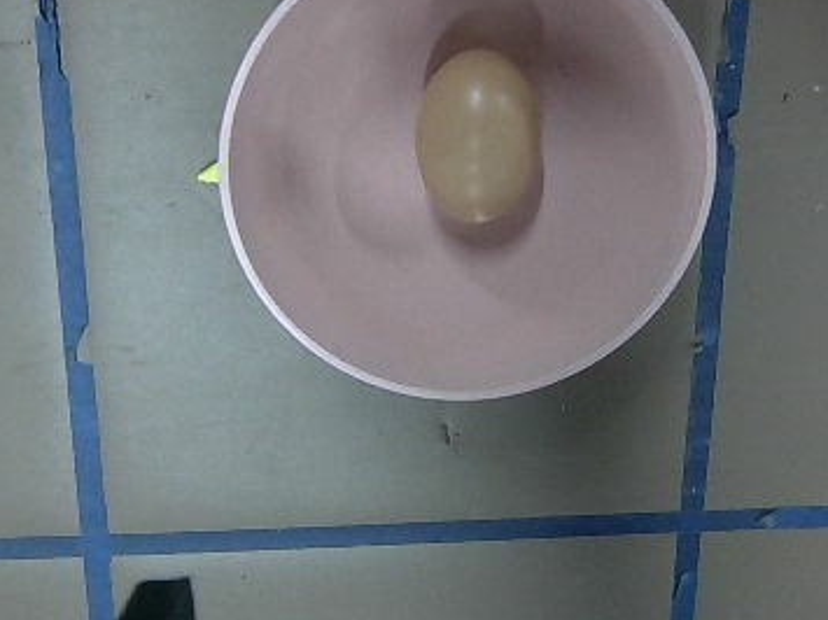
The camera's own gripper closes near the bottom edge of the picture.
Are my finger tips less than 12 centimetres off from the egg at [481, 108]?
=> Nope
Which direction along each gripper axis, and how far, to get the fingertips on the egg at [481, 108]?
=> 0.2 centimetres to the right, 7.0 centimetres up, 20.1 centimetres forward
